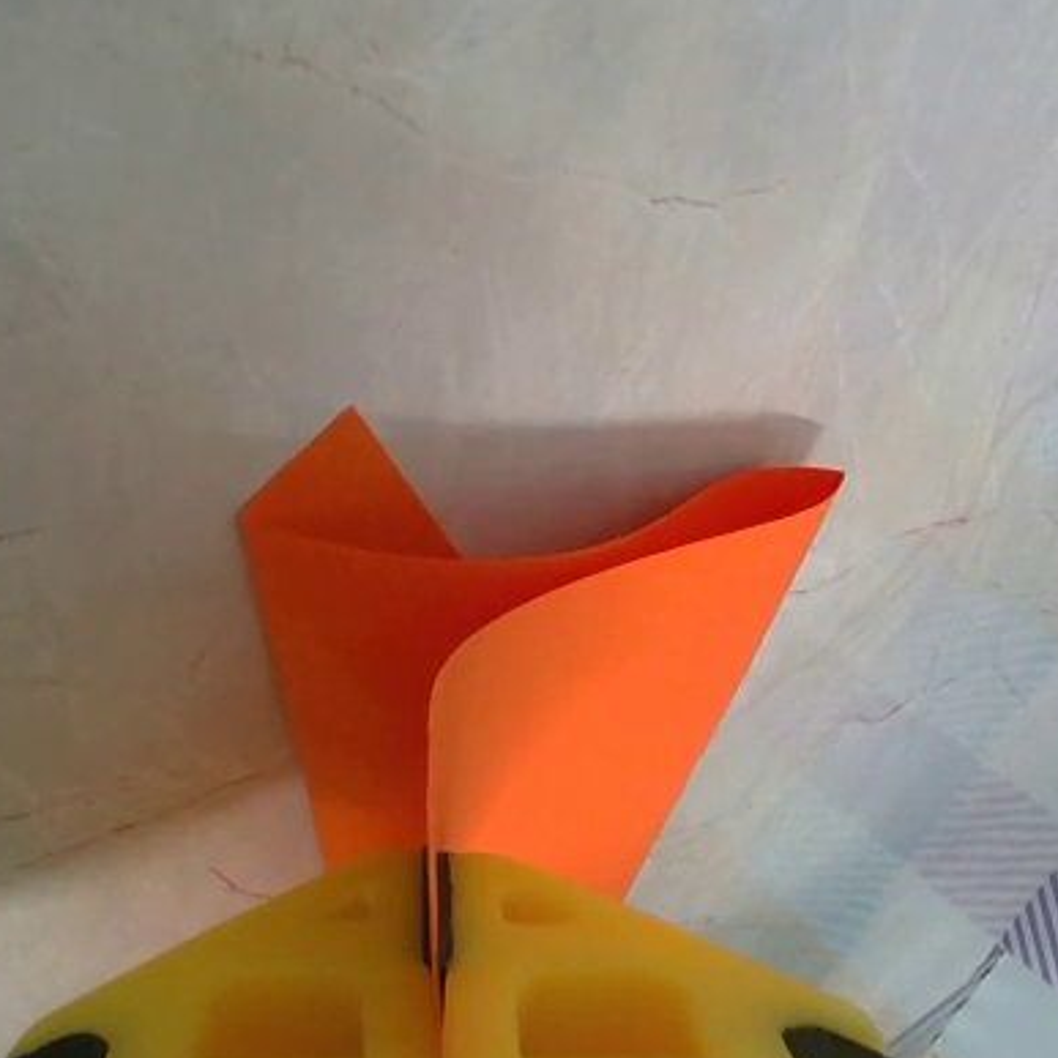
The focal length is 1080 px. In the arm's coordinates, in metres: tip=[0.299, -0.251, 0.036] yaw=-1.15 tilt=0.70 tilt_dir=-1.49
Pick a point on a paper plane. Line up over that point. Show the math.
Paper plane: at (529, 668)
Where the gripper would land: (350, 813)
Error right in the picture ≈ 0.021 m
Error up in the picture ≈ 0.006 m
Picture right, in the arm's axes = (cos(yaw), sin(yaw)) = (cos(-1.15), sin(-1.15)) = (0.408, -0.913)
Picture up, in the arm's axes = (-sin(yaw), cos(yaw)) = (0.913, 0.408)
Move = error right · picture right + error up · picture up = 0.021 · (0.408, -0.913) + 0.006 · (0.913, 0.408) = (0.014, -0.017) m
Target = tip + move = (0.299, -0.251) + (0.014, -0.017) = (0.313, -0.268) m
Distance to move = √(0.014² + (-0.017)²) = 0.022 m
Already lined up (within 0.02 m)? 0.022 ≥ 0.02, so no
